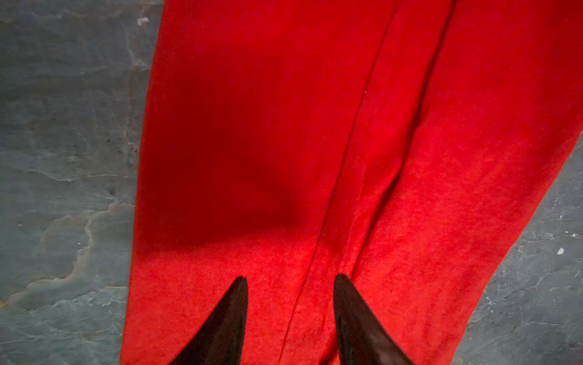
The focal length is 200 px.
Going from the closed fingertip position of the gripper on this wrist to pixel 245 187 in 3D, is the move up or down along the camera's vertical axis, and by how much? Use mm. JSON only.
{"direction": "up", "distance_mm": 44}

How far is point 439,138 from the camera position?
12.0 cm

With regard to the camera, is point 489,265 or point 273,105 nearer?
point 273,105

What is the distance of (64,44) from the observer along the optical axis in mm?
85

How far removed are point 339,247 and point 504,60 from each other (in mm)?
138

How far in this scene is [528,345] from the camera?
213 millimetres

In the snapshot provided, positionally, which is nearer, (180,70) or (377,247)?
(180,70)

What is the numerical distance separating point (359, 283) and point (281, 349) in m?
0.07

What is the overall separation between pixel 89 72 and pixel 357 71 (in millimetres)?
124

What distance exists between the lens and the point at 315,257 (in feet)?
0.43

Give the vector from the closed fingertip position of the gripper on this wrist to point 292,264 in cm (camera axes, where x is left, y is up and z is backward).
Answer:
(-0.2, -0.3, -3.6)

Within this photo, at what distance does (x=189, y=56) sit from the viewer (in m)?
0.09

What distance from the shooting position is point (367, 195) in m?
0.12

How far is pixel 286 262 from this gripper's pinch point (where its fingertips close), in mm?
35

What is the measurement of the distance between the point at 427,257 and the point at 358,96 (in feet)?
0.38

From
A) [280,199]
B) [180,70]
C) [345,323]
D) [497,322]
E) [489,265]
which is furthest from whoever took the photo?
[497,322]

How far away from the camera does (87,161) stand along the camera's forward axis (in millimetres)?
97

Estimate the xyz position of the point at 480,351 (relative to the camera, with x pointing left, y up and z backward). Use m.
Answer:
(-0.185, -0.161, -0.199)

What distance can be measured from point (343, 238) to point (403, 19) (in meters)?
0.12

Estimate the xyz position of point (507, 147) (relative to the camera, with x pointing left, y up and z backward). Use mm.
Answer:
(-135, 15, -127)

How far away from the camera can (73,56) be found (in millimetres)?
87

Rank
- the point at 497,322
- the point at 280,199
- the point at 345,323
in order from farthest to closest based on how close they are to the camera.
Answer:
the point at 497,322 → the point at 280,199 → the point at 345,323

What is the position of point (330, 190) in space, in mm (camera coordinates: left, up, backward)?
(-23, -9, -121)

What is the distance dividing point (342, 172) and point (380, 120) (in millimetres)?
34

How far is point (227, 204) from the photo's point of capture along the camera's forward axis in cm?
11.4

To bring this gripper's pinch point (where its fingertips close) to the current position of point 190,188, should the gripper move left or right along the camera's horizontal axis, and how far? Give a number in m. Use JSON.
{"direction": "left", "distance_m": 0.053}
